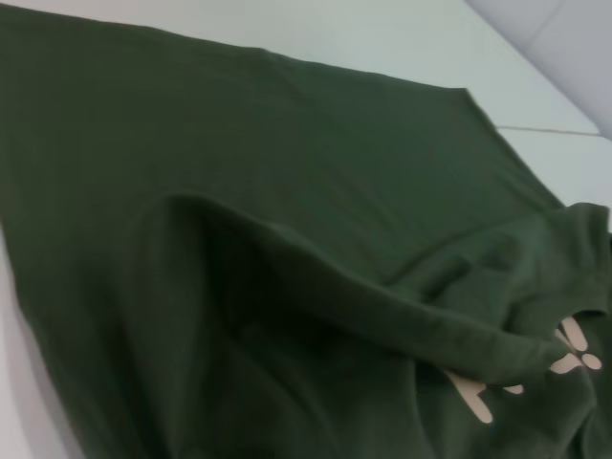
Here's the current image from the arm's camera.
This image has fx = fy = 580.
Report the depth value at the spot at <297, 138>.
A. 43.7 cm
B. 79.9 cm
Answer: A
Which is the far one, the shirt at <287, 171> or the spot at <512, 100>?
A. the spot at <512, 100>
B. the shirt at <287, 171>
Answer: A
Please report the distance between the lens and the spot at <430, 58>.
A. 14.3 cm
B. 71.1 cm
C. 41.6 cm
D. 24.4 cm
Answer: B
